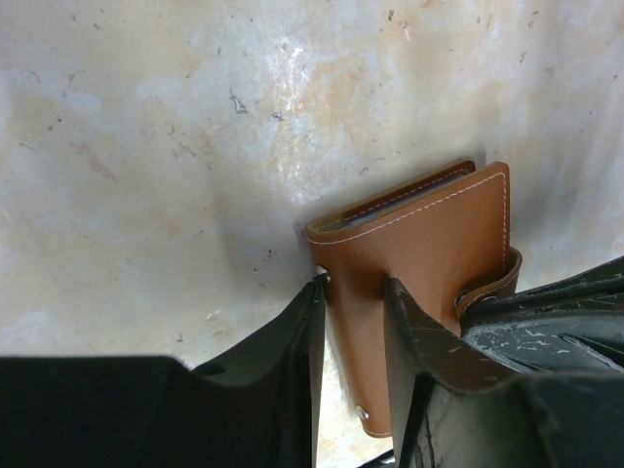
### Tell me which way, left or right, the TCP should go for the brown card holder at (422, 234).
right

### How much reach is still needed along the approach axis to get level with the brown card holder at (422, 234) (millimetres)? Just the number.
16

